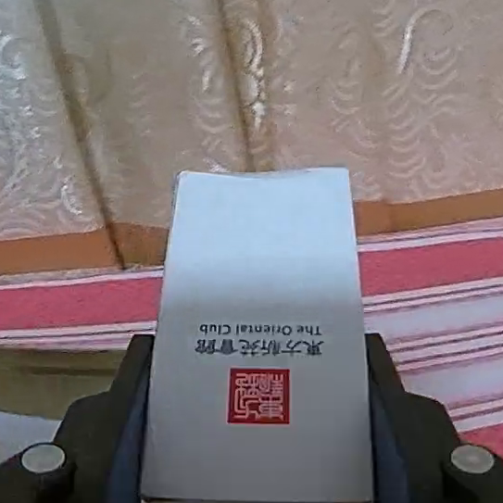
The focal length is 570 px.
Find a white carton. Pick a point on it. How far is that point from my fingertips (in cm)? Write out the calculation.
Where the fingertips would meet: pixel (256, 358), depth: about 12.9 cm
White carton: pixel (257, 398), depth: about 9.9 cm
Ahead = object depth - fingertip depth = 9.9 - 12.9 = -3.0 cm
Right of the fingertips: about 0.0 cm
Down from the fingertips: about -0.1 cm
Straight-line distance = sqrt(ahead^2 + right^2 + down^2) = sqrt((-3.0)^2 + 0.0^2 + (-0.1)^2) = 3.0 cm
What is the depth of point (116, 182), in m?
0.389
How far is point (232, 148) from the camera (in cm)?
37.4
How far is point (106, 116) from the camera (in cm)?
37.1
